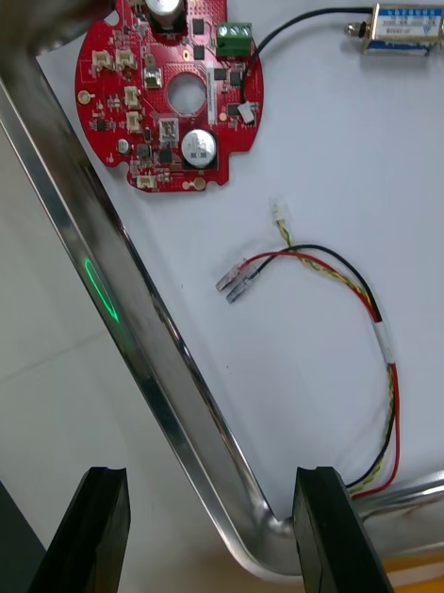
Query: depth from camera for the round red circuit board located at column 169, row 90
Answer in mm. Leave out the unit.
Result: 179
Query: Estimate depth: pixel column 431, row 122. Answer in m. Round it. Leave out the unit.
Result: 0.17
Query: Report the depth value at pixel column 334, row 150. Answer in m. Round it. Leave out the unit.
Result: 0.18
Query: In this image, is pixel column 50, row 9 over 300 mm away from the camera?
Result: Nope
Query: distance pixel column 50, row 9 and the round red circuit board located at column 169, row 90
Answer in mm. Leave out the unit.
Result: 65
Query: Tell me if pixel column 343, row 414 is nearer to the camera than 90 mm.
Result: Nope
